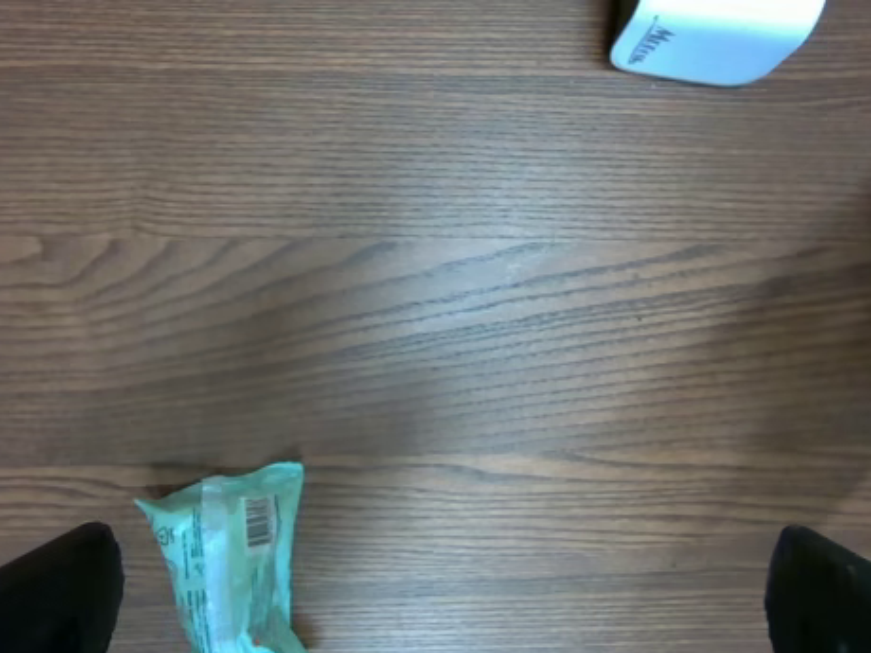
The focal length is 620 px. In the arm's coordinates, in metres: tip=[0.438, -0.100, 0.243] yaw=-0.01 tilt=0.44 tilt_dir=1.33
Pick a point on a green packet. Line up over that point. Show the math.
Green packet: at (220, 521)
Where the gripper would land: (386, 390)
Offset right in the image ≈ -0.083 m
Offset up in the image ≈ -0.063 m
Image right, in the arm's axes = (cos(yaw), sin(yaw)) = (cos(-0.01), sin(-0.01)) = (1.000, -0.010)
Image up, in the arm's axes = (-sin(yaw), cos(yaw)) = (0.010, 1.000)
Move = offset right × image right + offset up × image up = -0.083 × (1.000, -0.010) + (-0.063) × (0.010, 1.000) = (-0.084, -0.062) m
Goal = tip + move = (0.438, -0.100) + (-0.084, -0.062) = (0.354, -0.162) m
Distance to move = √((-0.084)² + (-0.062)²) = 0.104 m
Already lined up (within 0.02 m)? 0.104 ≥ 0.02, so no
